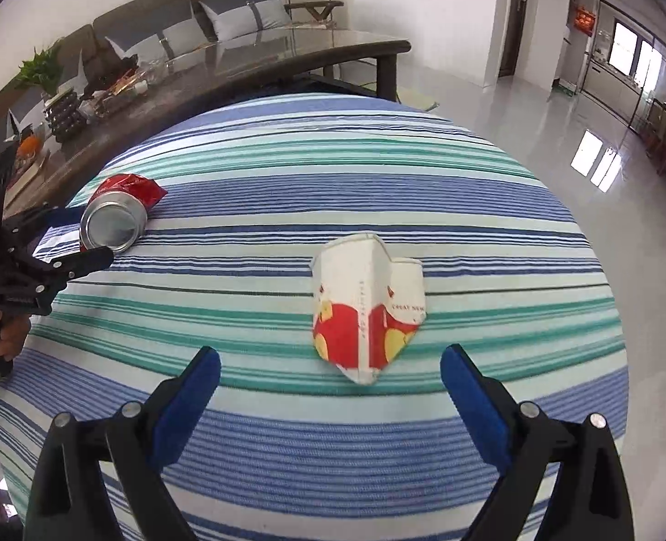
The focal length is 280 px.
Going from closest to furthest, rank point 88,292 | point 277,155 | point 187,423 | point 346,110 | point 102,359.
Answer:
point 187,423 → point 102,359 → point 88,292 → point 277,155 → point 346,110

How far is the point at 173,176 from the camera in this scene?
0.898 feet

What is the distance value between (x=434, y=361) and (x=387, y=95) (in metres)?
0.805

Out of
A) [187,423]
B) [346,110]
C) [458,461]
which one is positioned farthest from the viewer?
[346,110]

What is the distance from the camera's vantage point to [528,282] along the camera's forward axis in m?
0.181

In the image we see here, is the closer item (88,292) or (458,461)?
(458,461)

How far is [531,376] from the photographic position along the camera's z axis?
0.462 feet

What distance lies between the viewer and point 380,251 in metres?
0.166

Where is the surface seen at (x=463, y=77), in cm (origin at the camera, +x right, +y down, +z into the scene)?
(109.4, -162.1, 176.6)

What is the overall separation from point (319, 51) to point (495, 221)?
54.0cm

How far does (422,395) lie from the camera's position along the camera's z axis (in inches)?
5.62

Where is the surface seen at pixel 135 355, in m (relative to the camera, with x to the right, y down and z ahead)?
(-0.139, 0.060, 0.157)

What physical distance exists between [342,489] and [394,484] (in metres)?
0.028

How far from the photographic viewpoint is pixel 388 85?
0.683 m

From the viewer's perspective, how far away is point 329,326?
0.479ft

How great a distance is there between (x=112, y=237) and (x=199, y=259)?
0.305ft

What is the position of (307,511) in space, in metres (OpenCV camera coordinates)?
(-0.012, 0.126, 0.107)

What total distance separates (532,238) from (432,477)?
0.688 feet

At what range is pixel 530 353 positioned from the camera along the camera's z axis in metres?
0.150

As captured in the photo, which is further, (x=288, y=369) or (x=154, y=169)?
(x=154, y=169)

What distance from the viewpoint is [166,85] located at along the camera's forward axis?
0.458 metres

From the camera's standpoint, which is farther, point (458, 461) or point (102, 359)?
point (102, 359)

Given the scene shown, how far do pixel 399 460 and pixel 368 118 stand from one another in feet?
1.179
